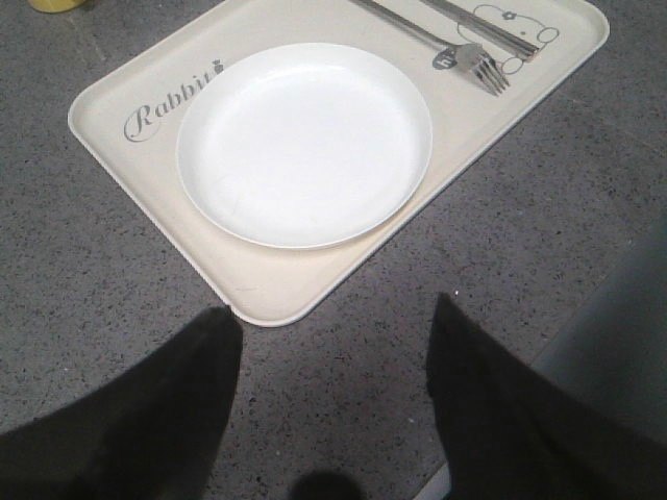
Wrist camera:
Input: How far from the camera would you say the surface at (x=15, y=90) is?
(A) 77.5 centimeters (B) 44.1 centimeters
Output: (B) 44.1 centimeters
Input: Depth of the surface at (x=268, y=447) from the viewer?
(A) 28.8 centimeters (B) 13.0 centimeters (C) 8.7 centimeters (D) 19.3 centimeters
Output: (A) 28.8 centimeters
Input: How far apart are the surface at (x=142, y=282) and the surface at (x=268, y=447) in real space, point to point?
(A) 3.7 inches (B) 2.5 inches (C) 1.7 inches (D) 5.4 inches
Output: (D) 5.4 inches
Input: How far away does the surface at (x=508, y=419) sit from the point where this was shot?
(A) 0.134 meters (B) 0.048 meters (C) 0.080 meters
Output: (C) 0.080 meters
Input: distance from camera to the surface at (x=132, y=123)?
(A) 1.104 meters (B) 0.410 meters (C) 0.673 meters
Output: (B) 0.410 meters
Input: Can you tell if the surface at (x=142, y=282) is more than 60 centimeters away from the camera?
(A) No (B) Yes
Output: (A) No
